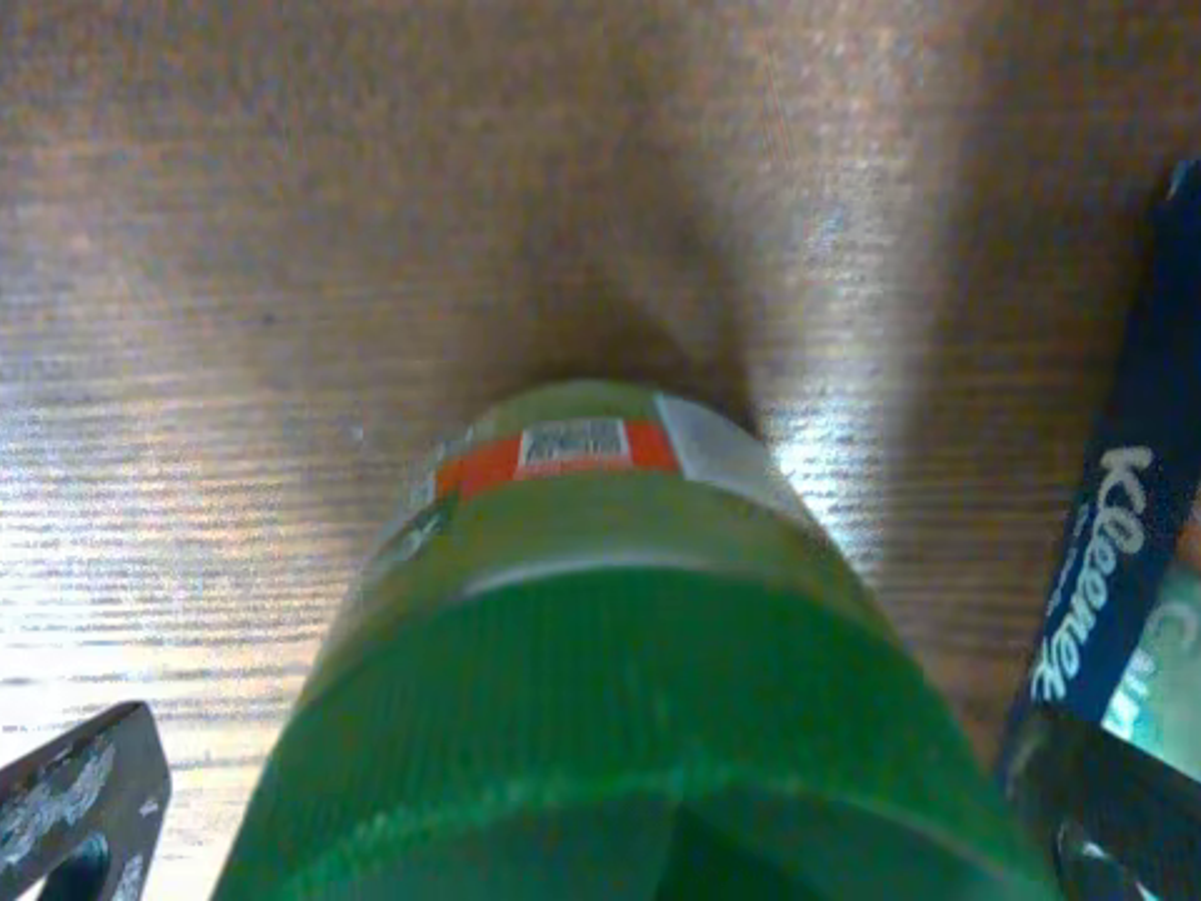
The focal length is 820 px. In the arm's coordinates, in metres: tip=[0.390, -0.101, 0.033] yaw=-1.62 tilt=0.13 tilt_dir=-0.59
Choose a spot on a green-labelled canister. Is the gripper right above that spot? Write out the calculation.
Green-labelled canister: pixel (621, 714)
Where the gripper would land: (580, 584)
Offset right in the image: about -0.001 m
Offset up in the image: about 0.031 m (measured parallel to the ground, though from here the point appears below the landing spot)
Image right, in the arm's axes = (cos(yaw), sin(yaw)) = (cos(-1.62), sin(-1.62)) = (-0.049, -0.999)
Image up, in the arm's axes = (-sin(yaw), cos(yaw)) = (0.999, -0.049)
Move = offset right * image right + offset up * image up = -0.001 * (-0.049, -0.999) + 0.031 * (0.999, -0.049) = (0.031, -0.001) m
Goal = tip + move = (0.390, -0.101) + (0.031, -0.001) = (0.421, -0.102) m
Length of the move = sqrt(0.031^2 + (-0.001)^2) = 0.031 m
Lined up (within 0.02 m)? 0.031 >= 0.02, so no
